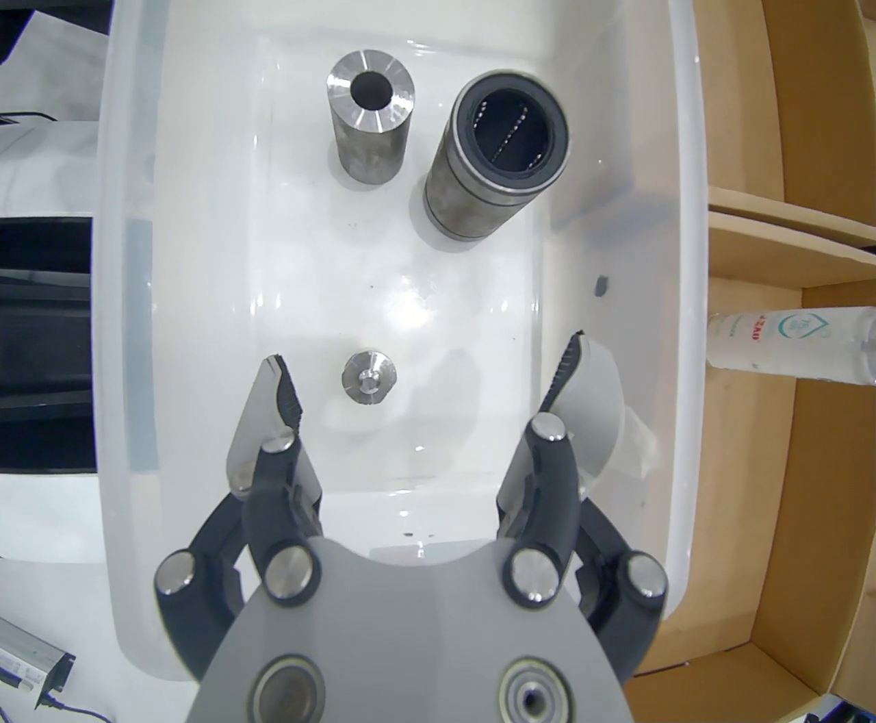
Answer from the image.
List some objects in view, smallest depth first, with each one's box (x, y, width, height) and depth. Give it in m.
small metal cylinder: [342, 351, 55, 54], 0.141 m
hollow metal cylinder: [326, 50, 89, 134], 0.145 m
hollow metal cylinder: [424, 71, 146, 170], 0.151 m
translucent plastic bin: [93, 0, 614, 678], 0.179 m

